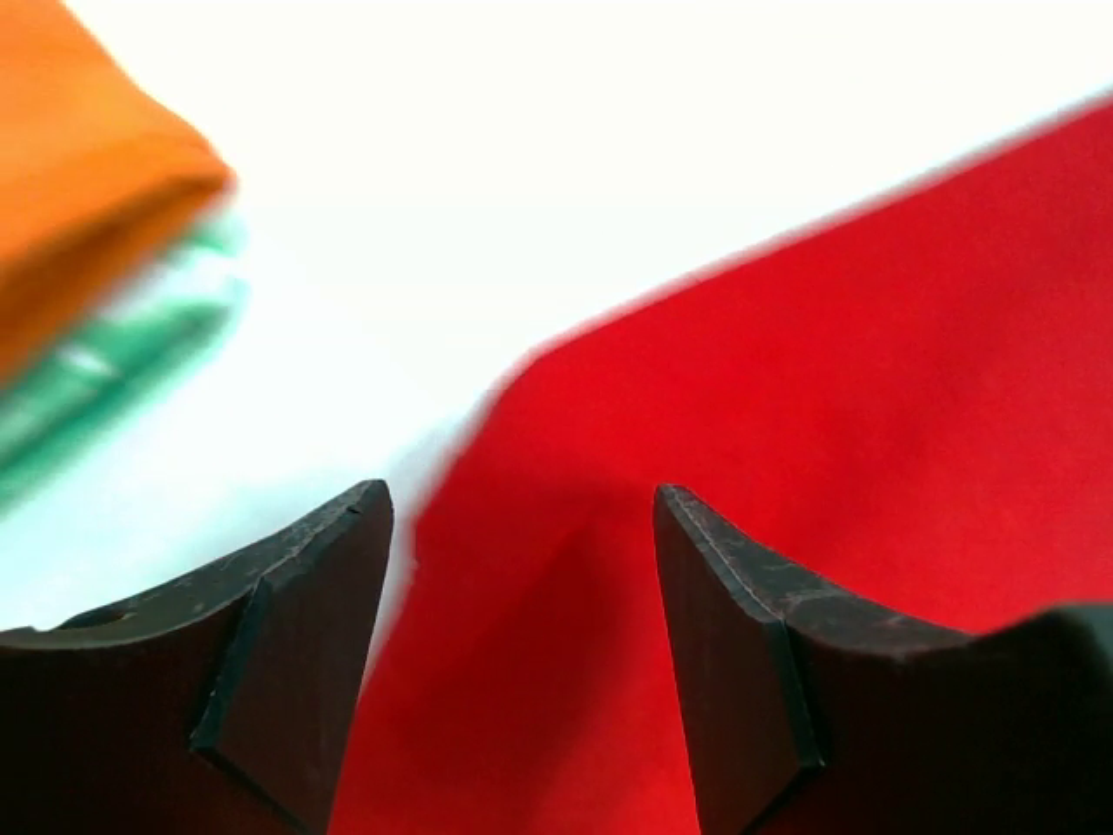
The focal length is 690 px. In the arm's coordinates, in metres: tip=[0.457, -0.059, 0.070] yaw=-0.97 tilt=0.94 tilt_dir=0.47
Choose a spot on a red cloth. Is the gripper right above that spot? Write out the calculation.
Red cloth: at (882, 392)
Going straight down, the gripper lands at: (497, 489)
Offset right in the picture ≈ 0.117 m
Offset up in the picture ≈ 0.030 m
Picture right, in the arm's axes = (cos(yaw), sin(yaw)) = (cos(-0.97), sin(-0.97)) = (0.565, -0.825)
Picture up, in the arm's axes = (-sin(yaw), cos(yaw)) = (0.825, 0.565)
Move = offset right × picture right + offset up × picture up = 0.117 × (0.565, -0.825) + 0.030 × (0.825, 0.565) = (0.091, -0.080) m
Target = tip + move = (0.457, -0.059) + (0.091, -0.080) = (0.548, -0.139) m
Length of the move = √(0.091² + (-0.080)²) = 0.121 m
Lined up (within 0.02 m)? 0.121 ≥ 0.02, so no
